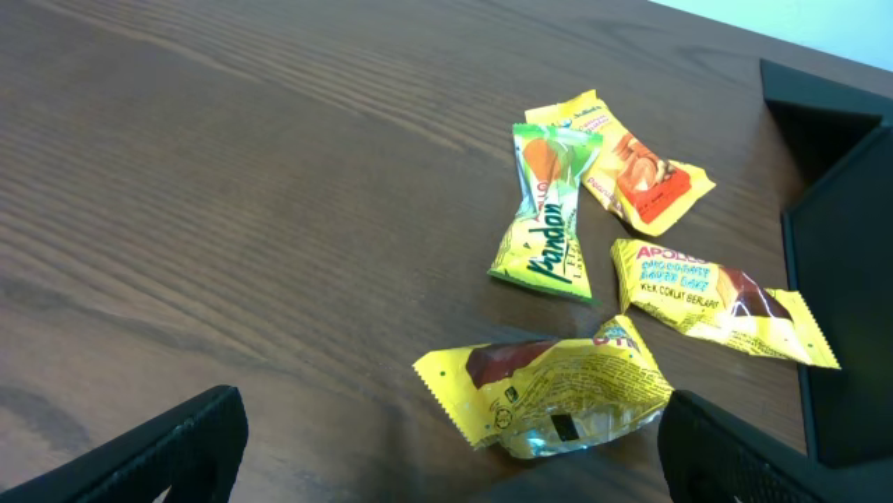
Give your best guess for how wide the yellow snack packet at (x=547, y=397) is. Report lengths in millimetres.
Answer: around 46 mm
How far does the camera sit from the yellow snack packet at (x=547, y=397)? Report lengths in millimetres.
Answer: around 181 mm
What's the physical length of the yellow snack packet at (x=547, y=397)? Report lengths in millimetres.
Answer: around 89 mm
